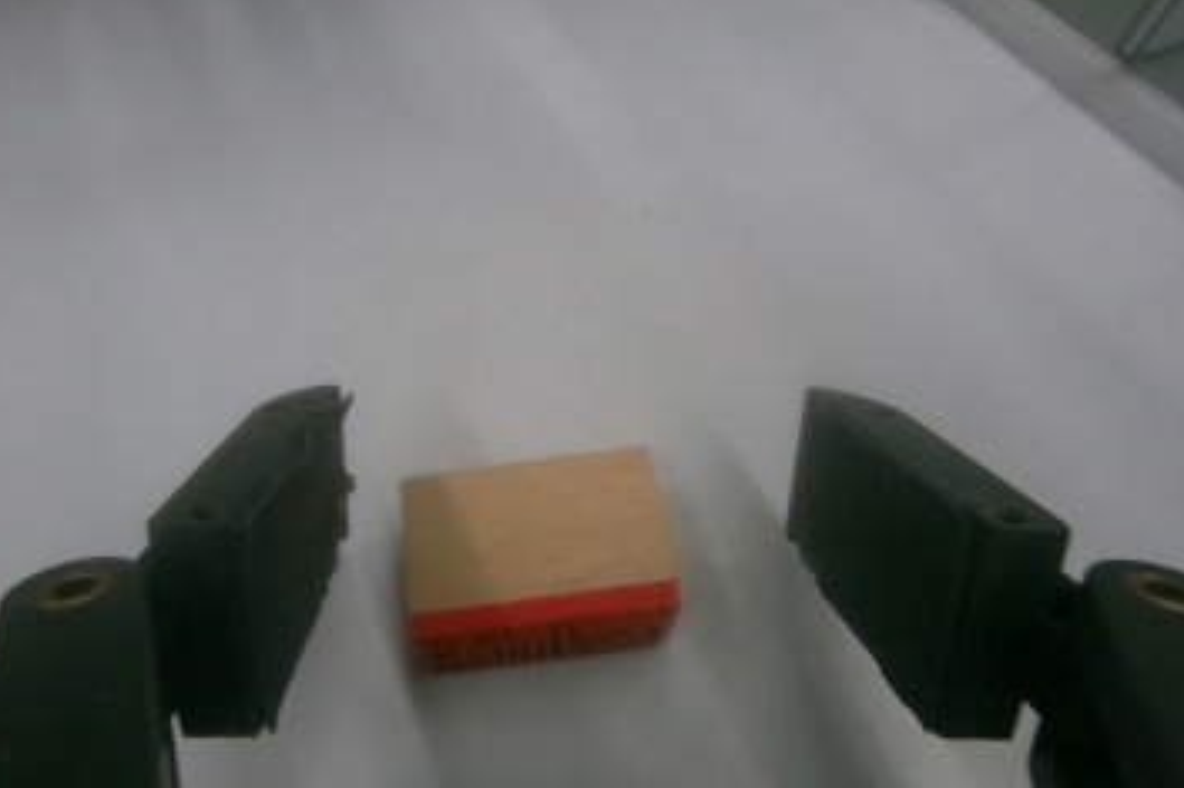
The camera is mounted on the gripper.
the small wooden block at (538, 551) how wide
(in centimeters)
3.6 cm
